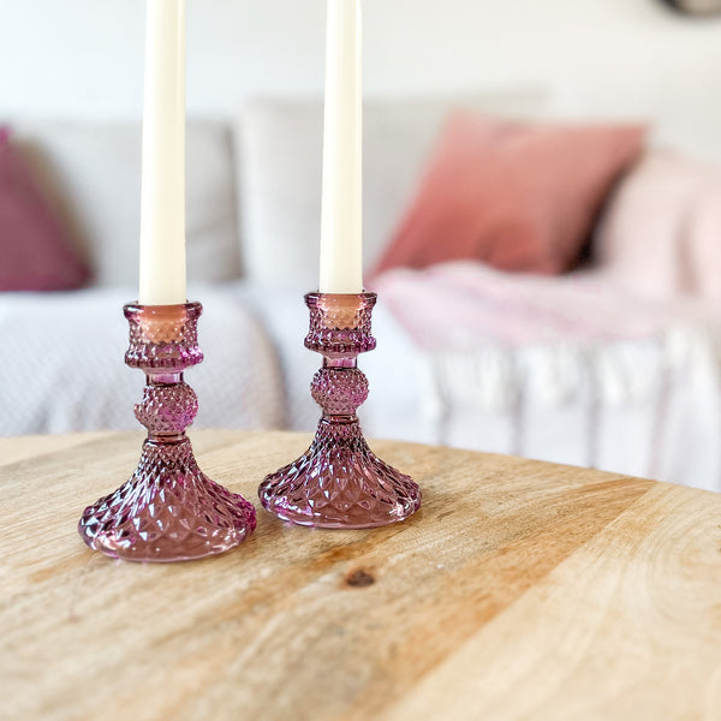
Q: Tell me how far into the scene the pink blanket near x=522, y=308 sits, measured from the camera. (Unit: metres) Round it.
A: 2.10
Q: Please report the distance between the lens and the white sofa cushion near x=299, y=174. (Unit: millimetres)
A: 2700
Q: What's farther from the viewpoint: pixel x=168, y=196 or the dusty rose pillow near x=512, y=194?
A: dusty rose pillow near x=512, y=194
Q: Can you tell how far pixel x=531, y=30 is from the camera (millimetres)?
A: 3053
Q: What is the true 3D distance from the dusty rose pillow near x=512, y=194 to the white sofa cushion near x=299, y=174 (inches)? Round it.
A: 18
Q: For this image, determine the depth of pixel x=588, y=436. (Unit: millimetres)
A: 1955
